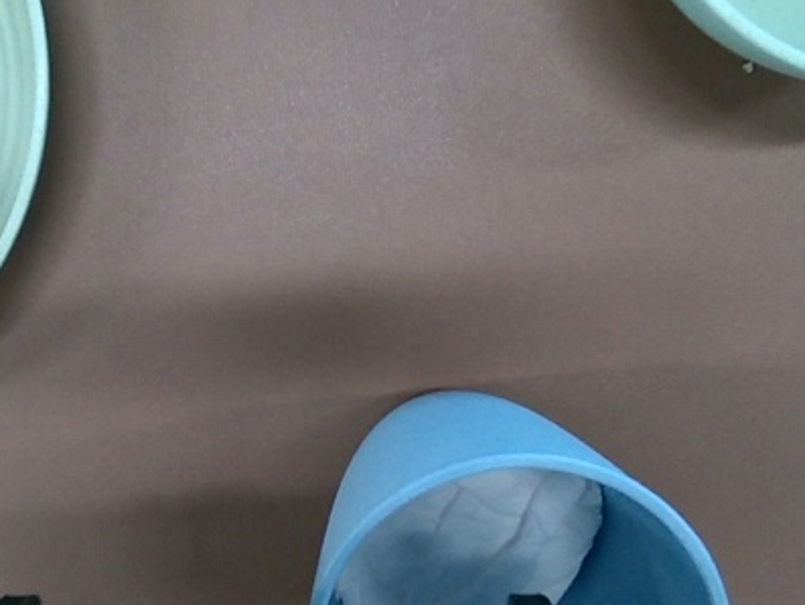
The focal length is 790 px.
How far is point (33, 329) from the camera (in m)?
0.242
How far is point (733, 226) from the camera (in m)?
0.234
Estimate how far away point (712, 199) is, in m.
0.233
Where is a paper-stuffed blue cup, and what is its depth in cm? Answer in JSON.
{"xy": [471, 504], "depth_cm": 20.0}
